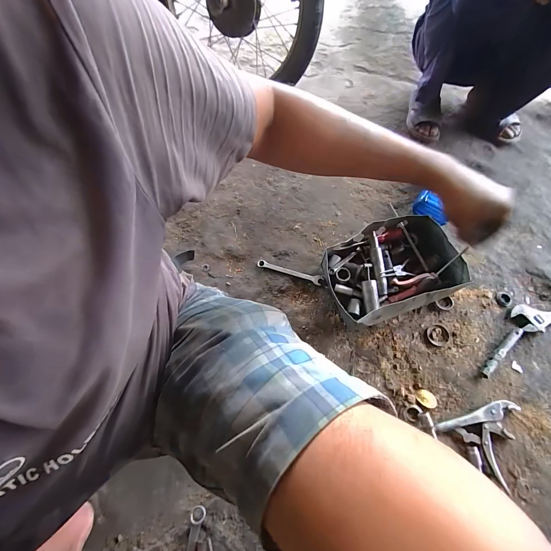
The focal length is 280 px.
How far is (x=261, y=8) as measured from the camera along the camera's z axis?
878 mm

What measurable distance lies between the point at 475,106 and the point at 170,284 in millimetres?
1109

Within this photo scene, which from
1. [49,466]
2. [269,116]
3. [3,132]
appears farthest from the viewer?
[269,116]

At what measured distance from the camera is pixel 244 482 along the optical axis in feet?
0.680

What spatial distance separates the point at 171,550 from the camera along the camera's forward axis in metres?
0.564

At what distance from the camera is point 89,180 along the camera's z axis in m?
0.150

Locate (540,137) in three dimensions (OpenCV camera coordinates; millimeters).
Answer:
(945, -493, 941)

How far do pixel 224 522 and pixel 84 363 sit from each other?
579 millimetres

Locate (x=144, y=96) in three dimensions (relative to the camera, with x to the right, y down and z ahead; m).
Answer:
(-0.078, -0.108, 0.175)

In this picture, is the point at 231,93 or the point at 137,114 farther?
the point at 231,93

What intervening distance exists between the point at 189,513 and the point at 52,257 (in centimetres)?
66.1

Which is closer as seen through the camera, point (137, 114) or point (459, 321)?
point (137, 114)

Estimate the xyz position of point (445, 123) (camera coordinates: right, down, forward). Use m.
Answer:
(0.646, -0.574, 1.023)

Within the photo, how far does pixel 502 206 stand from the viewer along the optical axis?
1.207ft

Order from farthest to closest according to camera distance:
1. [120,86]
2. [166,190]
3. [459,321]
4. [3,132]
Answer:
[459,321] → [166,190] → [120,86] → [3,132]

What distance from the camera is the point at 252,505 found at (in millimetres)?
203

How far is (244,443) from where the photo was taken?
8.28 inches

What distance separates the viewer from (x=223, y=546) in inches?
21.87

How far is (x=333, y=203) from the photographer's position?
33.89 inches

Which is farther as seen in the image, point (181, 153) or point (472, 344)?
point (472, 344)

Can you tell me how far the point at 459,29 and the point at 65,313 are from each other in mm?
986

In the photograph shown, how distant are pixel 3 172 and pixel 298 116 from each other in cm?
29.6

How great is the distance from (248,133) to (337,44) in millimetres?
1384
